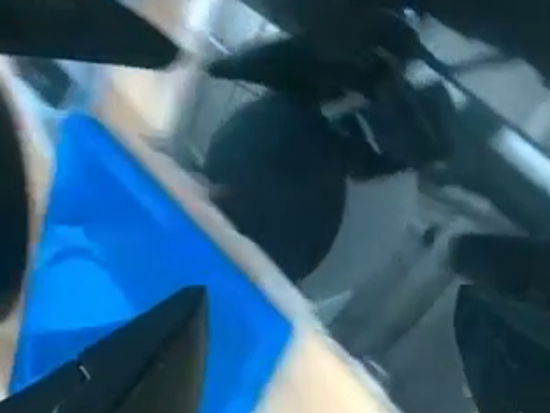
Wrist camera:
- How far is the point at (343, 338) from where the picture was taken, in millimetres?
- 159 millimetres
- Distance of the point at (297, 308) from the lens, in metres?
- 0.170 metres
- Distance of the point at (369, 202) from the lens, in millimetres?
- 150 millimetres
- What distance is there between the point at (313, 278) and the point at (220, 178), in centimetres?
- 4.9 centimetres
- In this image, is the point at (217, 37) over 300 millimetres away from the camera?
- no
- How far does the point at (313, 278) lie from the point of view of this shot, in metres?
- 0.165 metres
